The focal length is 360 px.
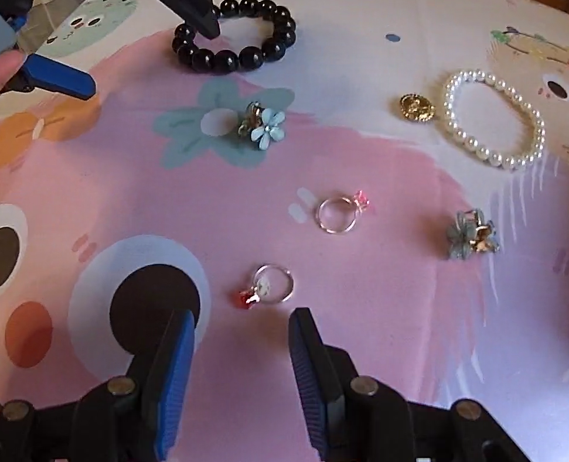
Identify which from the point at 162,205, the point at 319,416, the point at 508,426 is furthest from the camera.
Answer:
the point at 162,205

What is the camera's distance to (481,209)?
14.9 centimetres

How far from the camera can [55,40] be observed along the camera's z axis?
0.882 ft

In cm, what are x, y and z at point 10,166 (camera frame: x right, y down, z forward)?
(-18.4, -4.4, 18.9)

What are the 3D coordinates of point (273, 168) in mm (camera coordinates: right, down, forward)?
(-5, -29, 167)

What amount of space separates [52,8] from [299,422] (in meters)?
1.073

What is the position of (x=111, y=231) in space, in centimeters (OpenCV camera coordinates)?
(-8.3, 0.1, 15.8)

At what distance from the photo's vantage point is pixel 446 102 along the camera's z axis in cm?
17.9

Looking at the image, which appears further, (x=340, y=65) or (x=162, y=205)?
(x=340, y=65)

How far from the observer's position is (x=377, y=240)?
146mm

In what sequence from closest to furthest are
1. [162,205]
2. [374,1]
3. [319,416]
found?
[319,416] → [162,205] → [374,1]

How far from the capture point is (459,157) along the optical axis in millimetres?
163

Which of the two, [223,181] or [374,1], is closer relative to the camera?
[223,181]

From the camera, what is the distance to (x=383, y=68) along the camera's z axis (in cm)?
19.8

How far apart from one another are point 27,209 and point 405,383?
212 millimetres

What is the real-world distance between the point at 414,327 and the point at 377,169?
74mm

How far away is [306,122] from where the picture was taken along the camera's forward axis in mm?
180

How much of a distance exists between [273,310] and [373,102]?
0.123m

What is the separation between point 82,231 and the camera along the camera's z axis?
0.159 m

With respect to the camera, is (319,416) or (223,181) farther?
(223,181)

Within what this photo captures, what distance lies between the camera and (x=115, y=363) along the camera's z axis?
0.128m

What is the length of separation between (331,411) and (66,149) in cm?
20.7

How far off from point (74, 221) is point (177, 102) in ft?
0.302
